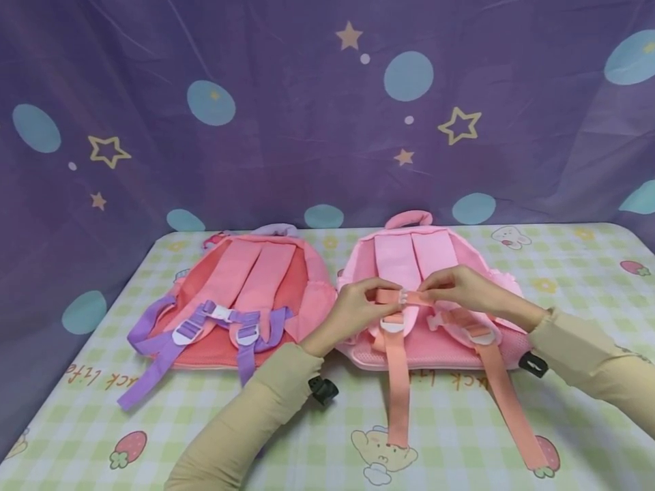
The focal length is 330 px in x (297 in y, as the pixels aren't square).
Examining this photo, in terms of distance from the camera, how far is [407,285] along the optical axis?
48.6 centimetres

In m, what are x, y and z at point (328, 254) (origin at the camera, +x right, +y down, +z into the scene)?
(0.002, 0.020, 0.654)

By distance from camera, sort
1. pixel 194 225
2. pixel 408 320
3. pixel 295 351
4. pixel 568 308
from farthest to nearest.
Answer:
pixel 194 225
pixel 568 308
pixel 408 320
pixel 295 351

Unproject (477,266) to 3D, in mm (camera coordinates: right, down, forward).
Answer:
(251, 40, 537)

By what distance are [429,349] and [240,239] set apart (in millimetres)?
415

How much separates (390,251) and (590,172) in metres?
0.378

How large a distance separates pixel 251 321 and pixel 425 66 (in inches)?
19.41

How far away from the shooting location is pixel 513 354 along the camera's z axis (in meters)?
0.418

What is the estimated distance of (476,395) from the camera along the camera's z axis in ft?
1.409

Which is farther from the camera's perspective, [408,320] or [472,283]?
[408,320]

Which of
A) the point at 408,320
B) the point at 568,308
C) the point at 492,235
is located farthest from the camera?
the point at 492,235

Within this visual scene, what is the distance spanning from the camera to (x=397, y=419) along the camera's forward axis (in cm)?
40.4

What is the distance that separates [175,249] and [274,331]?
1.207ft

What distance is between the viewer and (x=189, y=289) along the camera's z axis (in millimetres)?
559

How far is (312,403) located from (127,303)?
1.342ft

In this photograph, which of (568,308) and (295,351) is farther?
(568,308)

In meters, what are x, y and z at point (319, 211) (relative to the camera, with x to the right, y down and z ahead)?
(-0.017, -0.081, 0.693)

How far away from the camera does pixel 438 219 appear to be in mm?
693

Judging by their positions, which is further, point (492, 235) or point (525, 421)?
point (492, 235)

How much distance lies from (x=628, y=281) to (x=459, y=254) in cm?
28.6

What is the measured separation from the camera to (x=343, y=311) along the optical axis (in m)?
0.403

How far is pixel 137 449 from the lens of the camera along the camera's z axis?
0.422 metres

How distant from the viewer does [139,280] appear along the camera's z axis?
25.67 inches
